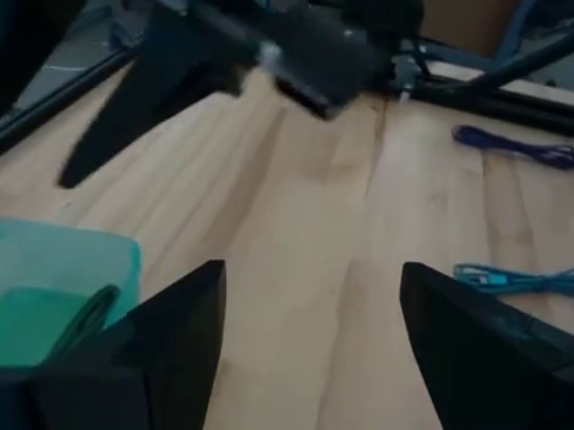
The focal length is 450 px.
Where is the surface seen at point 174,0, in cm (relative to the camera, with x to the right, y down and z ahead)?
(-3.8, -7.2, 14.8)

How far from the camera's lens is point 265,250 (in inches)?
16.73

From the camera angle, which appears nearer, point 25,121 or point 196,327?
point 196,327

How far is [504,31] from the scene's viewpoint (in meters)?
2.064

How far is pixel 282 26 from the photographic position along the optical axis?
14.2 centimetres

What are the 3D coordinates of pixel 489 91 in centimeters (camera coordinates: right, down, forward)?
(31.4, -19.2, 69.4)

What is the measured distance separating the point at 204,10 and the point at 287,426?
26.8cm

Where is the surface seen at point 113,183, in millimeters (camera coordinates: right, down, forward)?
(-182, -33, 465)

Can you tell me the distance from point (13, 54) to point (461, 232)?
438 mm

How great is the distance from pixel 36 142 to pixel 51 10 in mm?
383

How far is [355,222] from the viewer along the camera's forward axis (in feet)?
1.544

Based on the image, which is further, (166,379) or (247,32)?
(247,32)

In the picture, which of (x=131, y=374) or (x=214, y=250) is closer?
(x=131, y=374)

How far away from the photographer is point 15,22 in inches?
6.09

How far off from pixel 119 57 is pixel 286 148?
1.007ft

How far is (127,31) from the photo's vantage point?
69.0cm

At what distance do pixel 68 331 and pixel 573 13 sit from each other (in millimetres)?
3000

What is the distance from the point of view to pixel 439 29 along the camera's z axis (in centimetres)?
212.4

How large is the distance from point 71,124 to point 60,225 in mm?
176

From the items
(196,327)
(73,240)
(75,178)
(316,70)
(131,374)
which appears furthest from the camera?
(73,240)

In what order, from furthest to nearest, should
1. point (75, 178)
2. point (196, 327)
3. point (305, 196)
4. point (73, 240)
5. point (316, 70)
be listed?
point (305, 196)
point (73, 240)
point (75, 178)
point (316, 70)
point (196, 327)

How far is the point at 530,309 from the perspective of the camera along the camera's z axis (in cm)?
41.3

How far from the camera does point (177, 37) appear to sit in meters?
0.147
